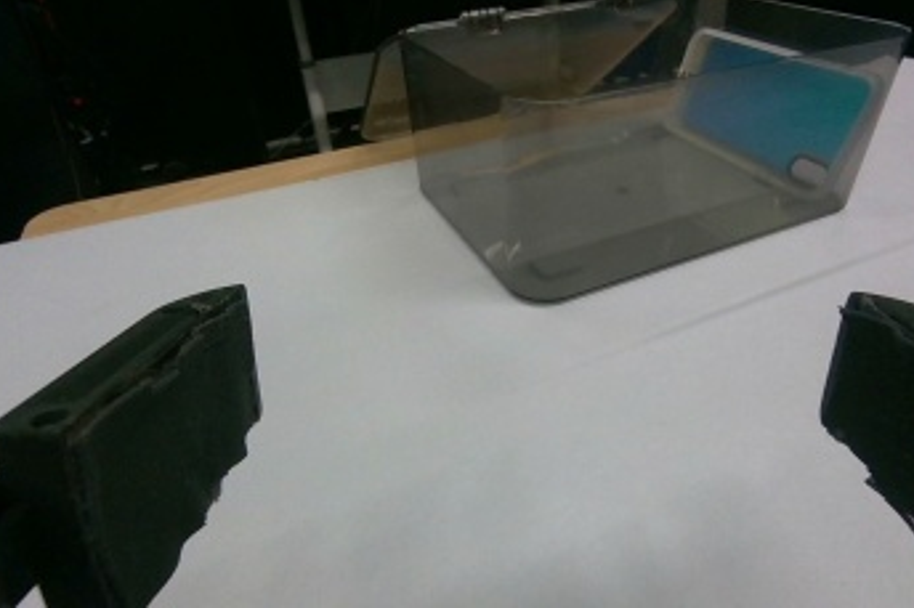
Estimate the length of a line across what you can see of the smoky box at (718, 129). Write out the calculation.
Physical span: about 25.7 cm
Edge pixels: (418, 169), (884, 107)
Apparent span = sqrt((884 - 418)^2 + (169 - 107)^2) = 470 px
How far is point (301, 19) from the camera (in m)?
1.482
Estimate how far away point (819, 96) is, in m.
0.277
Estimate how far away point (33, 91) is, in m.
1.164
